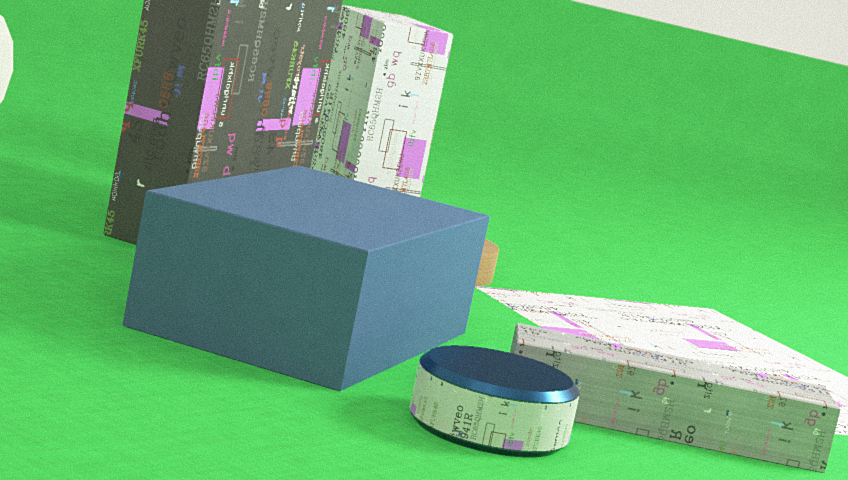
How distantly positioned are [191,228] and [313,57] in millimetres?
341

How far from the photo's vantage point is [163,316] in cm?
102.5

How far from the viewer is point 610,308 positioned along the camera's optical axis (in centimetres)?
135.7

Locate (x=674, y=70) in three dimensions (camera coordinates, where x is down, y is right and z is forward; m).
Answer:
(-0.364, 0.538, 4.006)

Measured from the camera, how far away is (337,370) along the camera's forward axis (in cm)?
99.2

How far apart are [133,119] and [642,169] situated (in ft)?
3.491

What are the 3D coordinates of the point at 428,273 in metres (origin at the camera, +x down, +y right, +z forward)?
(0.019, 0.003, 1.083)

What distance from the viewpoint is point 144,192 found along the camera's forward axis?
48.74 inches

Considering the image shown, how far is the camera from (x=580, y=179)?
79.00 inches

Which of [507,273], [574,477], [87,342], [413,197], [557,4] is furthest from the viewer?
[557,4]

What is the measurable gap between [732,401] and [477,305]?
289 mm

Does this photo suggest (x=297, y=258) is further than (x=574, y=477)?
Yes

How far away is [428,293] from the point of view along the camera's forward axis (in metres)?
1.093

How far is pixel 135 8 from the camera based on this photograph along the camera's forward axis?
290.4 centimetres

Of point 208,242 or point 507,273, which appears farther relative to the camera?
point 507,273

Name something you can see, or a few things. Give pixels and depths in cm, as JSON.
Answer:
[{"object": "can", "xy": [494, 401], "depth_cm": 93.0}]

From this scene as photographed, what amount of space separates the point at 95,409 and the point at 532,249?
0.700m

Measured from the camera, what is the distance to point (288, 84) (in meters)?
1.306
